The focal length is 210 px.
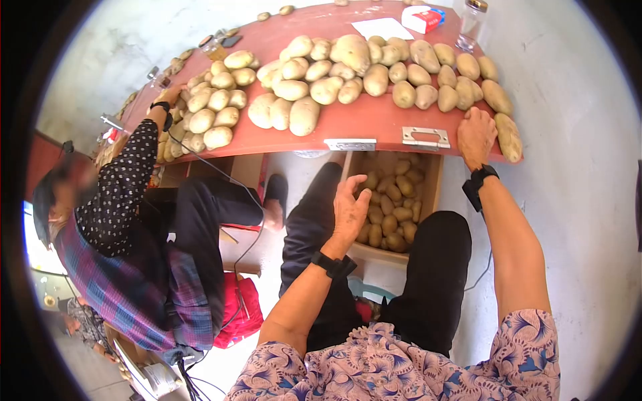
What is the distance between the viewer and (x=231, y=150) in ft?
1.489

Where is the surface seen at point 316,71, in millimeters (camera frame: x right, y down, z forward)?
(-50, -295, 376)

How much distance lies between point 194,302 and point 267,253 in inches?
18.22

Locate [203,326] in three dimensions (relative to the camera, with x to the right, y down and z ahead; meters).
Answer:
(-0.324, 0.283, 0.347)

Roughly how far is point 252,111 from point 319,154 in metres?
0.435

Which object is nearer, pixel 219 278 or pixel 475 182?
pixel 475 182

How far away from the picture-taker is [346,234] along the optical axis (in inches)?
13.72

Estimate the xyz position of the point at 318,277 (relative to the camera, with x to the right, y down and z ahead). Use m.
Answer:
(-0.034, 0.115, 0.324)

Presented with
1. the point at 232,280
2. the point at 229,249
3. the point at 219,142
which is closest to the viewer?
the point at 219,142

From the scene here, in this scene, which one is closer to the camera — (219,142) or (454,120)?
(454,120)

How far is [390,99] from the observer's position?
0.402 metres

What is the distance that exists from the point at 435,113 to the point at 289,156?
0.641 m

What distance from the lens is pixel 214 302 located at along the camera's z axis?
15.55 inches

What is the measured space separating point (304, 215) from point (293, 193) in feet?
1.274

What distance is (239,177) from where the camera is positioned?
65.3 cm

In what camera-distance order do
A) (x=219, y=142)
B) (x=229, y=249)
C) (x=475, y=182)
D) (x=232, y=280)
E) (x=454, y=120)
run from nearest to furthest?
1. (x=475, y=182)
2. (x=454, y=120)
3. (x=219, y=142)
4. (x=232, y=280)
5. (x=229, y=249)

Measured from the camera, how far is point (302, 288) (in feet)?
1.020

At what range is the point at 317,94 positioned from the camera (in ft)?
1.246

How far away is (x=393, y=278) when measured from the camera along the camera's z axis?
0.735m

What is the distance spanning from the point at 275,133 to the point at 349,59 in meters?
0.230

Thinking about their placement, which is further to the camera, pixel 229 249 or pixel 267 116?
pixel 229 249

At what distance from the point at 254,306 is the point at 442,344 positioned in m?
0.546

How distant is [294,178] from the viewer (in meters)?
0.859
